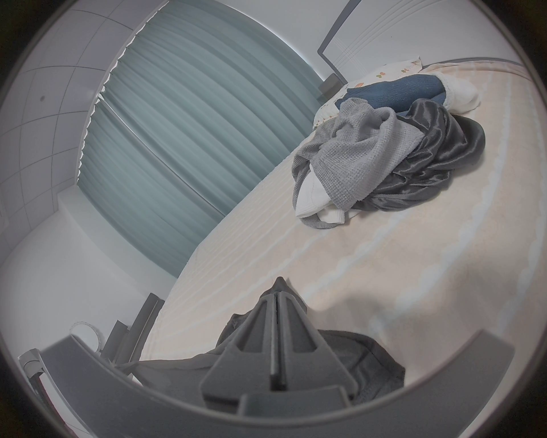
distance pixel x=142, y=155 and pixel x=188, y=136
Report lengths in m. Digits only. 0.653
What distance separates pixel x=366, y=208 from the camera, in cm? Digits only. 17.9
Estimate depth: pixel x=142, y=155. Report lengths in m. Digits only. 1.247
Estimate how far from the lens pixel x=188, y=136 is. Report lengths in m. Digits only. 1.222
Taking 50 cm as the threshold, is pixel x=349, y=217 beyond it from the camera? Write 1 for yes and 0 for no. 0
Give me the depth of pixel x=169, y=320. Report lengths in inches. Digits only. 20.8
